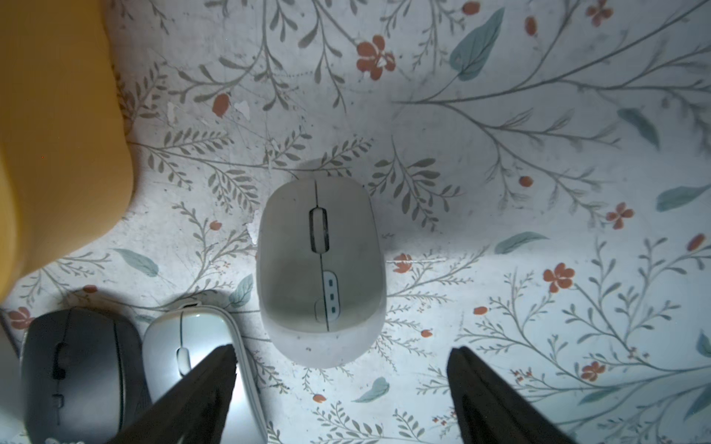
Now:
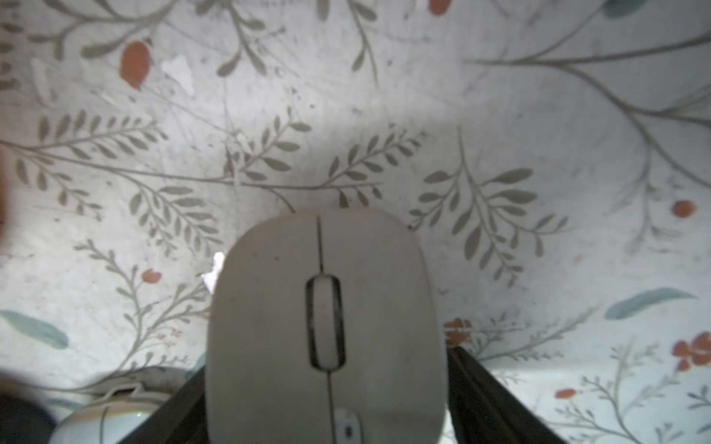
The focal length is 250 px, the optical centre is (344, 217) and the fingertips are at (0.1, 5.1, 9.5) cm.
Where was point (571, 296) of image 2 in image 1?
[471, 238]
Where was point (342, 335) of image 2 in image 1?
[327, 236]
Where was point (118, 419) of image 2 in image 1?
[191, 317]
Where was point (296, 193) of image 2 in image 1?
[303, 173]
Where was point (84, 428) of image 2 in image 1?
[169, 323]
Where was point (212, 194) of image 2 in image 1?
[255, 174]
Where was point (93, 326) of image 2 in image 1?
[175, 260]
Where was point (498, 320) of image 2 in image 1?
[428, 255]
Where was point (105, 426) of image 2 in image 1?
[183, 321]
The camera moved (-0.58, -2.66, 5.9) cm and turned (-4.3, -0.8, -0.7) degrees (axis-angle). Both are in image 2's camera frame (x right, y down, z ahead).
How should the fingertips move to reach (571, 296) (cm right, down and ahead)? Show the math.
Same point in image 1: (471, 238)
Lens distortion: small
With the camera's turn undone = (471, 238) rotated by (4.3, 0.8, 0.7) degrees = (475, 221)
Parallax in x = 475 − 571 = -96 px
Pixels from centre = 475 − 344 = 131 px
Depth = (focal length × move right − pixels from centre × move ahead) / parallax = (250 × (-0.58) − 131 × 5.9) / (-96) = (-145 − 772.9) / (-96) = -917.9 / (-96) = 9.6 cm
Right of the camera ≈ 8.7 cm
Down from the camera ≈ 2.8 cm
Offset = (right, down, depth) − fingertips = (8.7, 2.8, 9.6) − (0.1, 5.1, 9.5) = (8.6, -2.3, 0.1) cm
Between the fingers? no
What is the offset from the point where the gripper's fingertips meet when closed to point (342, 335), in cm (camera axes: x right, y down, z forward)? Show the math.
Same point in image 1: (327, 236)
Lens distortion: small
With the camera's turn undone = (327, 236) rotated by (4.3, 0.8, 0.7) degrees = (330, 217)
Parallax in y = 217 − 335 = -118 px
Pixels from centre = 217 − 217 = 0 px
Depth = (focal length × move down − pixels from centre × move ahead) / parallax = (250 × (-2.66) − 0 × 5.9) / (-118) = (-665 − 0) / (-118) = -665 / (-118) = 5.6 cm
Right of the camera ≈ -0.1 cm
Down from the camera ≈ 2.5 cm
Offset = (right, down, depth) − fingertips = (-0.1, 2.5, 5.6) − (0.1, 5.1, 9.5) = (-0.2, -2.6, -3.9) cm
Between the fingers? no
